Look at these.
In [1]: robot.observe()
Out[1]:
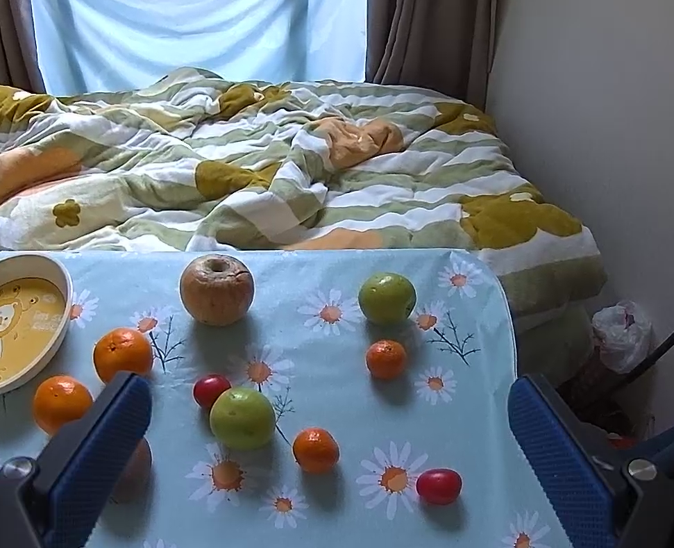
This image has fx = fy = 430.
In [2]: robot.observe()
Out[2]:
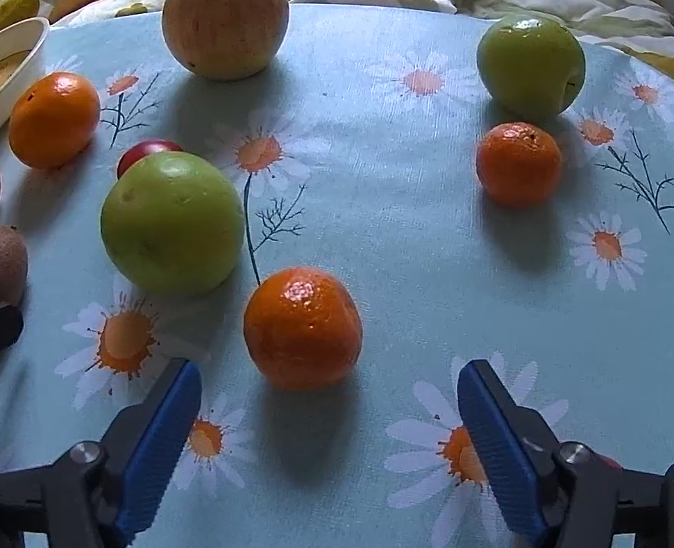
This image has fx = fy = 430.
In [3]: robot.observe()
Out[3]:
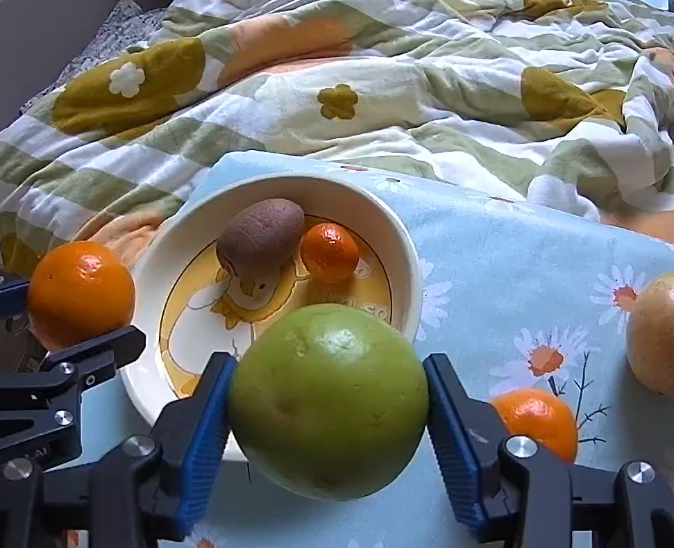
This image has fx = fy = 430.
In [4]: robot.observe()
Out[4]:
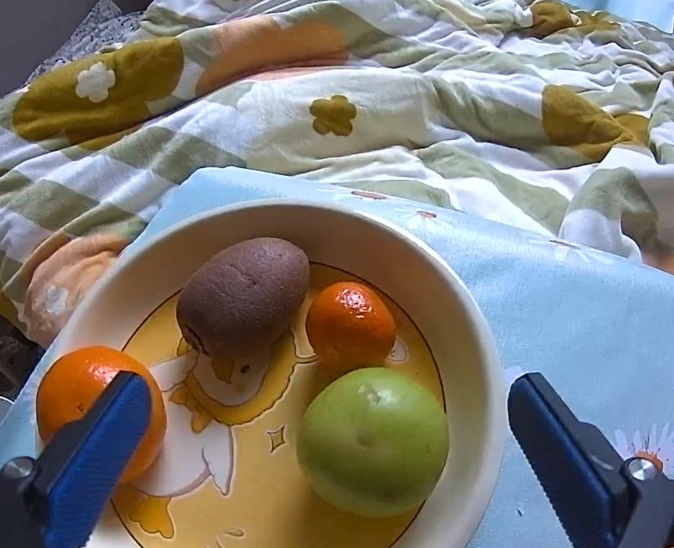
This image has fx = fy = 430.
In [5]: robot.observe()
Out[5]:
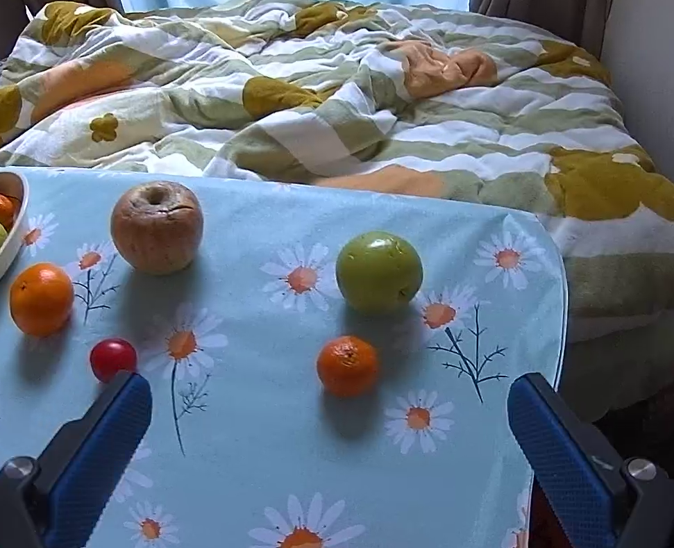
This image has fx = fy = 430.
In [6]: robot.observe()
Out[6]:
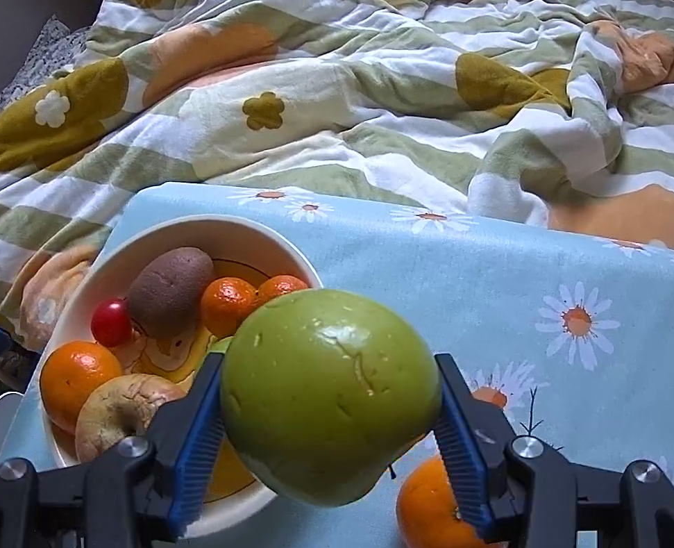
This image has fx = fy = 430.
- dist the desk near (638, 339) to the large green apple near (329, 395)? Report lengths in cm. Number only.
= 22.5
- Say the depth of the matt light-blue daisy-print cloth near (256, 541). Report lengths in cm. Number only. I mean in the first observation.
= 27.4
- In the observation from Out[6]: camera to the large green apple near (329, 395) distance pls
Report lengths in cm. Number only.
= 8.3
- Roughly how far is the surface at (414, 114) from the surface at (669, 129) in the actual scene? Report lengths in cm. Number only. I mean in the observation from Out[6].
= 44.2
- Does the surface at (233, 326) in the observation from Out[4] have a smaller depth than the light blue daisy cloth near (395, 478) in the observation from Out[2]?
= No.
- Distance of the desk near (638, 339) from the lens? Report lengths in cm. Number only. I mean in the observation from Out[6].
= 21.0
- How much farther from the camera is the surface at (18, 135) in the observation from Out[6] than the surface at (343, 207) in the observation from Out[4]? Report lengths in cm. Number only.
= 42.0
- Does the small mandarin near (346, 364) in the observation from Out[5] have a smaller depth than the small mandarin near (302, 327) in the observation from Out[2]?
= No.
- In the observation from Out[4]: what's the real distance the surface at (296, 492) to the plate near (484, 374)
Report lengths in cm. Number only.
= 8.7
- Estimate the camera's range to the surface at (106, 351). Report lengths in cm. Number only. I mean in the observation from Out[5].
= 24.9
